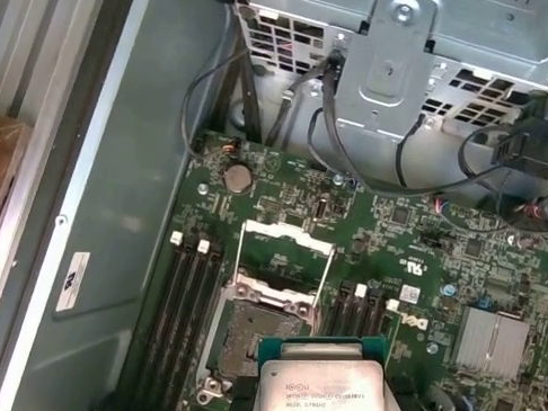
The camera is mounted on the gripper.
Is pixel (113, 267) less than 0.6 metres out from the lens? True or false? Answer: True.
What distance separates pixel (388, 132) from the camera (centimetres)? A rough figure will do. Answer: 25 centimetres.
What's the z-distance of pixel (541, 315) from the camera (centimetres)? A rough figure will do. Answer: Pixel (541, 315) sits about 31 centimetres away.
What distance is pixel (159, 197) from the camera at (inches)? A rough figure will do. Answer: 12 inches.
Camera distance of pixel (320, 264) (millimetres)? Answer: Roughly 327 millimetres.
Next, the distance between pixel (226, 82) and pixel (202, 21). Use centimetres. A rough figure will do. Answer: approx 7 centimetres
